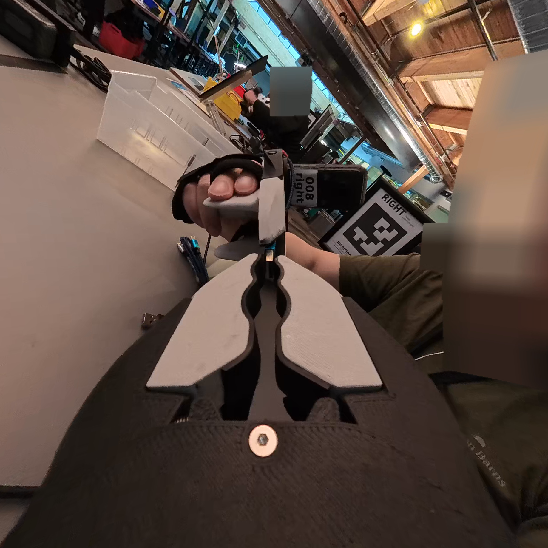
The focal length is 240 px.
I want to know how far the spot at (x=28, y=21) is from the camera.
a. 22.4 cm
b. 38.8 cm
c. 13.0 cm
b.
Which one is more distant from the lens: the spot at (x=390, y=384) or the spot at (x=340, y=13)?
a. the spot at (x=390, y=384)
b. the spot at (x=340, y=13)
b.
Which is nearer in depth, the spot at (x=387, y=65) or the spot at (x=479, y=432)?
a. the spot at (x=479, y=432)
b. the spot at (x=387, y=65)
a.
